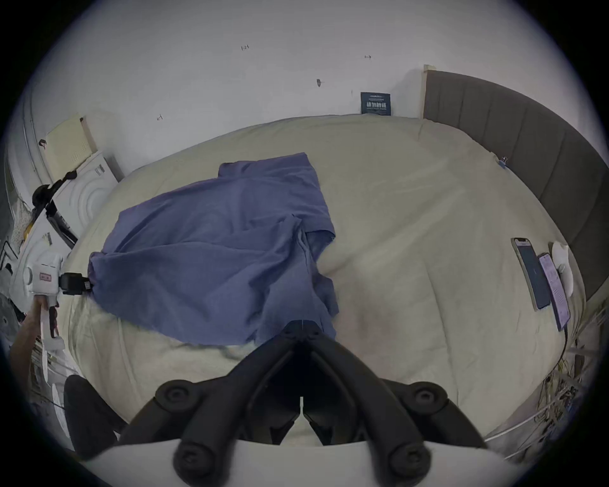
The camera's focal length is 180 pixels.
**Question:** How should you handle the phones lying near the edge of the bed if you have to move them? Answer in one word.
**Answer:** Carefully

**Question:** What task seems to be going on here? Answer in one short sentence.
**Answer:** A blue garment is being spread out or folded on a bed.

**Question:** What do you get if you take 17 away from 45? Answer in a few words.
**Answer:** 28

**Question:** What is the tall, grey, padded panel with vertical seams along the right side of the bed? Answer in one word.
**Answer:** Headboard

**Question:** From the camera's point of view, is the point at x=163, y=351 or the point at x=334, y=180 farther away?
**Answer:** The point at x=334, y=180

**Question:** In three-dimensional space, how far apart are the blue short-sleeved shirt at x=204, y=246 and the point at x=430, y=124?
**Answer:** 92.9cm

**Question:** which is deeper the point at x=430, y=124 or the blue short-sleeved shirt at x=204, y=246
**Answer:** The point at x=430, y=124

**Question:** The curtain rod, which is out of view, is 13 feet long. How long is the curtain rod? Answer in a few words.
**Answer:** 13 feet

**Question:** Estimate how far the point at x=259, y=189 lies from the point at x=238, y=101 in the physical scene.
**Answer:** 83.6cm

